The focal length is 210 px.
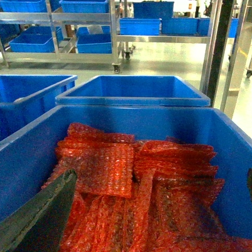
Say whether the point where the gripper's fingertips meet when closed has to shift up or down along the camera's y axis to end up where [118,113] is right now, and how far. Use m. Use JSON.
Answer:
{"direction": "up", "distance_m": 0.052}

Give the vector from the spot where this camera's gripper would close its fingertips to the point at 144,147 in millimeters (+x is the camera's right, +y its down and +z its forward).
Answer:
(17, 13, 272)

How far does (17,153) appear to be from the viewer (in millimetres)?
306

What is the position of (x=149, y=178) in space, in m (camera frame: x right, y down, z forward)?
(0.037, 0.082, 0.325)

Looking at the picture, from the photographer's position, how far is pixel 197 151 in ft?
1.217

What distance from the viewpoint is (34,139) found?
348mm

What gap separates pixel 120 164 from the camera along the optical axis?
35.1cm

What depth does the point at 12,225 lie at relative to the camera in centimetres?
6.7

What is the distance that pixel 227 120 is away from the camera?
37.7cm

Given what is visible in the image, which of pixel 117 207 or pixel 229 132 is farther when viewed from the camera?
pixel 229 132

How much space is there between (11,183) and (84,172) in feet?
0.334

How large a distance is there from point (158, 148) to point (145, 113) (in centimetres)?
10.8

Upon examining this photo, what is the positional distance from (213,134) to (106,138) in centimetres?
21.6

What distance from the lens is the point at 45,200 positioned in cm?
7.8

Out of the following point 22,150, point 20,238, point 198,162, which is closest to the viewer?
point 20,238

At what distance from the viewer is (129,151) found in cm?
38.1

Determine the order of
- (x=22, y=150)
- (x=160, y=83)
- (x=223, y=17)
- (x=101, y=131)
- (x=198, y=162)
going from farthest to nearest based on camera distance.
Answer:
(x=160, y=83) > (x=223, y=17) > (x=101, y=131) > (x=198, y=162) > (x=22, y=150)

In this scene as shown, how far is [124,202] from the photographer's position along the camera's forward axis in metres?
0.300

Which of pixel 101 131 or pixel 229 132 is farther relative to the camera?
pixel 101 131

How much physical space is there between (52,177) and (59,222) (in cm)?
28.1

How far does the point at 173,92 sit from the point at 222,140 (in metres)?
0.528

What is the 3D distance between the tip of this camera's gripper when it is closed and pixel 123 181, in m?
0.228

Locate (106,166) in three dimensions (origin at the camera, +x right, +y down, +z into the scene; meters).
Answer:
(-0.031, 0.068, 0.351)

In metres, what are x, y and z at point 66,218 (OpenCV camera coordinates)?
(-0.026, 0.040, 0.093)

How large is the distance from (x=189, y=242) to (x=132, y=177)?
0.142m

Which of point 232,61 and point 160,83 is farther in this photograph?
point 160,83

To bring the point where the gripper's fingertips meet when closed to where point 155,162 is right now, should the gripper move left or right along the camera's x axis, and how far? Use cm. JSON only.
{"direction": "right", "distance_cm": 3.6}
